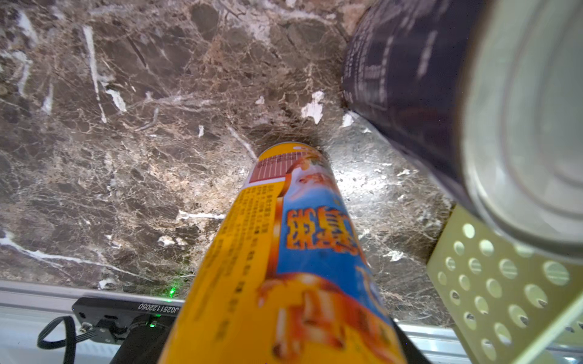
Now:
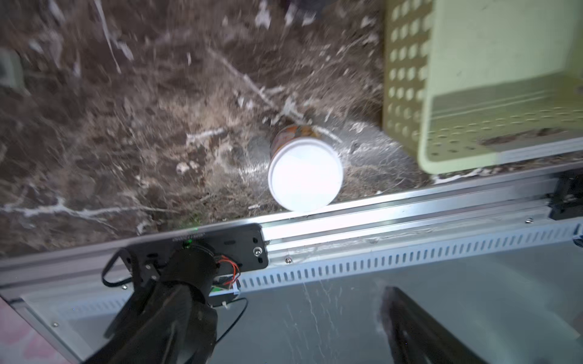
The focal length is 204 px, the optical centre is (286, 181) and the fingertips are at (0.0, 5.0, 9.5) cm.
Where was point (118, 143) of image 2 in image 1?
[90, 196]
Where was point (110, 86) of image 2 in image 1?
[89, 134]
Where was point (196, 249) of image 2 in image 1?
[162, 331]
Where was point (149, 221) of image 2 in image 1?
[114, 280]
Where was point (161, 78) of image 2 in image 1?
[159, 143]
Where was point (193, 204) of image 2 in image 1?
[172, 278]
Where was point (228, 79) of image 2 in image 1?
[247, 166]
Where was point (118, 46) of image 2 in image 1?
[107, 92]
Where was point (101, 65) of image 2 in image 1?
[81, 108]
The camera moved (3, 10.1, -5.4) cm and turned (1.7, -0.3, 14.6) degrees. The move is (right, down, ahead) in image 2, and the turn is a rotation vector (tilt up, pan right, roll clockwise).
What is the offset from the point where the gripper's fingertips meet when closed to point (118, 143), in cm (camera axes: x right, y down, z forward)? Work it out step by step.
In image 1: (90, 196)
Lens distortion: small
With the camera's turn undone = (90, 196) rotated by (-1.7, 0.3, -14.6) degrees = (102, 251)
Parallax in y = 251 - 143 = 108 px
Pixels from centre = 251 - 181 = 70 px
Depth = (focal length × move down - pixels from centre × move ahead) / parallax = (204 × 10.1 - 70 × (-5.4)) / 108 = (2060.4 - (-378)) / 108 = 2438.4 / 108 = 22.6 cm
Right of the camera ≈ -18.6 cm
Down from the camera ≈ -4.0 cm
From the fingertips = (right, down, depth) - fingertips = (-18.6, -4.0, 22.6) - (0.0, 5.0, 9.5) = (-18.6, -9.0, 13.1) cm
Between the fingers? no
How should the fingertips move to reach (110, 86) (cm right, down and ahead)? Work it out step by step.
In image 1: (89, 134)
Lens distortion: small
With the camera's turn undone = (89, 134) rotated by (-1.7, 0.3, -14.6) degrees = (87, 191)
Parallax in y = 191 - 86 = 105 px
Pixels from centre = 191 - 181 = 10 px
Depth = (focal length × move down - pixels from centre × move ahead) / parallax = (204 × 10.1 - 10 × (-5.4)) / 105 = (2060.4 - (-54)) / 105 = 2114.4 / 105 = 20.1 cm
Right of the camera ≈ -17.4 cm
Down from the camera ≈ -8.8 cm
From the fingertips = (right, down, depth) - fingertips = (-17.4, -8.8, 20.1) - (0.0, 5.0, 9.5) = (-17.4, -13.8, 10.6) cm
Between the fingers? no
